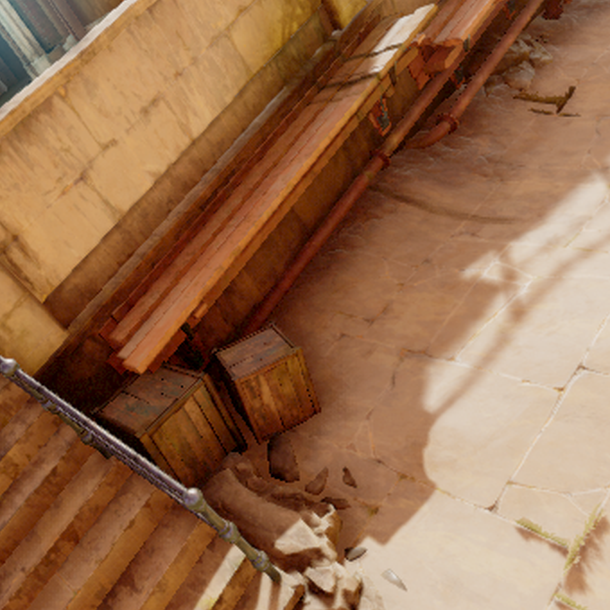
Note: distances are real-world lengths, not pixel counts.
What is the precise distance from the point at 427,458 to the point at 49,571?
8.57 ft

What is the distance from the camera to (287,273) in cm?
593

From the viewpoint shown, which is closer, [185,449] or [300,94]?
[185,449]

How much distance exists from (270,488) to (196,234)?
2.33 meters

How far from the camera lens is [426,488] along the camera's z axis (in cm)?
389

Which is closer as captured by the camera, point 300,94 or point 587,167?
point 300,94

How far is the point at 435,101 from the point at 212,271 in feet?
15.1

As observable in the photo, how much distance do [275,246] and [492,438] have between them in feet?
9.33

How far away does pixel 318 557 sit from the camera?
343 centimetres

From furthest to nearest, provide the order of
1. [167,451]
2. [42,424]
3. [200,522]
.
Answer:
[167,451] > [42,424] > [200,522]

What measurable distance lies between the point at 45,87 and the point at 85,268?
1.35m

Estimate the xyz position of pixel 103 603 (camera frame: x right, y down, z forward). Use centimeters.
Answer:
(-124, 185, 326)

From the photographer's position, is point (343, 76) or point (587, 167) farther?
point (587, 167)

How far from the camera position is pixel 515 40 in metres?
8.41

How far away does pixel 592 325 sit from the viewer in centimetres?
470

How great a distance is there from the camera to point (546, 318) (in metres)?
4.89

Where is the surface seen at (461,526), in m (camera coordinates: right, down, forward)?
(0.94, 1.38, 3.64)

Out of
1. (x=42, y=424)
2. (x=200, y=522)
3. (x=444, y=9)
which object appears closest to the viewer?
(x=200, y=522)

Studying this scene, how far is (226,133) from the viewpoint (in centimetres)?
542

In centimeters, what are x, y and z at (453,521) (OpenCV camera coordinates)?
(90, 136, 368)

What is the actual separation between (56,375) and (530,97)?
21.8 ft

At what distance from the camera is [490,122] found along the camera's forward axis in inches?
300

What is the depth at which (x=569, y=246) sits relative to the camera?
5559 millimetres
